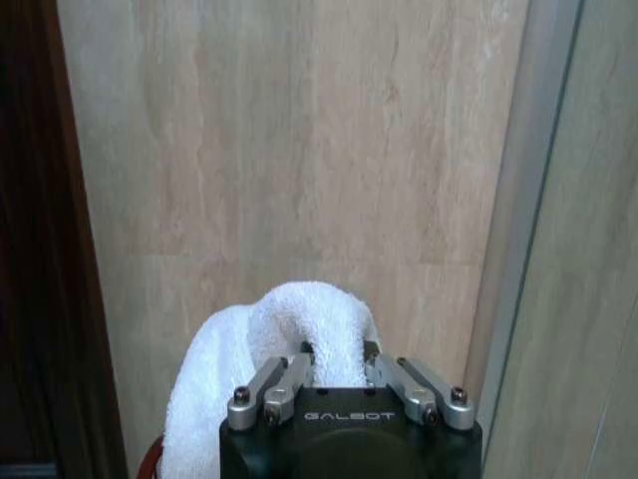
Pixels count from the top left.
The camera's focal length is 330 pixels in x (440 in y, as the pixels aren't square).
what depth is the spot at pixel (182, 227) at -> Roughly 16.0 inches from the viewpoint.
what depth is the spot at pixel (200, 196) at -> Roughly 15.7 inches from the viewpoint.
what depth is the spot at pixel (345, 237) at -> Roughly 16.4 inches from the viewpoint.
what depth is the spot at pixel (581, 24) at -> Roughly 13.6 inches from the viewpoint.
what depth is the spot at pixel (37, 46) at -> Roughly 12.7 inches from the viewpoint.
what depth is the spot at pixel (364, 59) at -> Roughly 14.4 inches from the viewpoint.
